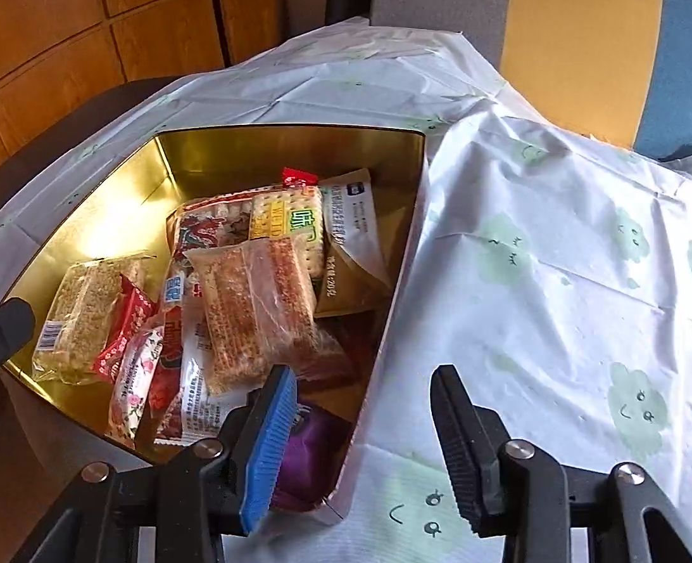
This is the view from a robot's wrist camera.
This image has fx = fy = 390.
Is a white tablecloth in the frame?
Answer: Yes
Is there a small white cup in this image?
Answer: No
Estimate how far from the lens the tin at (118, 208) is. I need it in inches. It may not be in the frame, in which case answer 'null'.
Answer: 12.7
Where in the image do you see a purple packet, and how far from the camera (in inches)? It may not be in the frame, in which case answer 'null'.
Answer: (308, 449), 6.1 inches
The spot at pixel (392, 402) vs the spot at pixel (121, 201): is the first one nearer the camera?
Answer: Yes
